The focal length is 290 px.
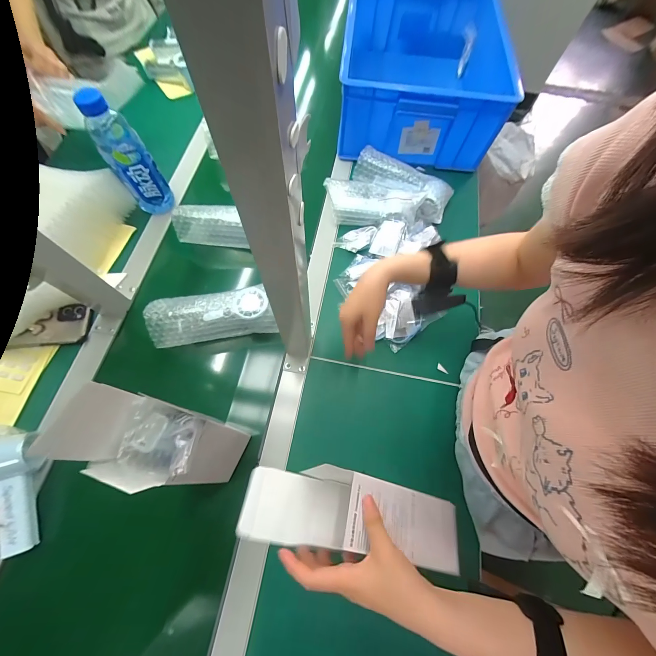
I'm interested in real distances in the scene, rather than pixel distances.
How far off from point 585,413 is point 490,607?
0.215 meters

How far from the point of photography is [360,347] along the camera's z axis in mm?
434

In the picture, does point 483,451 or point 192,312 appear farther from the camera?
point 192,312

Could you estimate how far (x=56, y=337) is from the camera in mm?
492

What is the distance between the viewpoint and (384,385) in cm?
51.3

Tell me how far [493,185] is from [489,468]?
2.969ft

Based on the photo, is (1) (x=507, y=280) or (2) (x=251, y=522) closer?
(2) (x=251, y=522)

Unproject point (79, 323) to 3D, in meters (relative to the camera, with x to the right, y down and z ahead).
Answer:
(-0.427, -0.008, 0.503)

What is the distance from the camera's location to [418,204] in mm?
563

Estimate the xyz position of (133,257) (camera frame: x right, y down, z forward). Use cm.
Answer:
(-38.2, -13.8, 57.3)

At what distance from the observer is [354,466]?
0.487m

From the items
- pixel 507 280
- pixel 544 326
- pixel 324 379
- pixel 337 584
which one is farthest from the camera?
pixel 324 379

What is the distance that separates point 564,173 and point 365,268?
1.124ft

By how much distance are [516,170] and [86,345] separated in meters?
1.097

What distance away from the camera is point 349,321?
1.339 ft

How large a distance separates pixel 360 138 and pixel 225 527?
1.027 metres

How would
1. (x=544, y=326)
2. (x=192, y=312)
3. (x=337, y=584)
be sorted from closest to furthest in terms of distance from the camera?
(x=544, y=326)
(x=337, y=584)
(x=192, y=312)

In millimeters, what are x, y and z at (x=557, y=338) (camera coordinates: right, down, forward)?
(165, 7, 210)

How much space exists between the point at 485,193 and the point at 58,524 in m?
1.263

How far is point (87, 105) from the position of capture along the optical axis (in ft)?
1.391

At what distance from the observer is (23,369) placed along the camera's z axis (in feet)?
1.574

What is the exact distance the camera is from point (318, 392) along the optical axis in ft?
1.695

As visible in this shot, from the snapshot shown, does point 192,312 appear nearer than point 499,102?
Yes
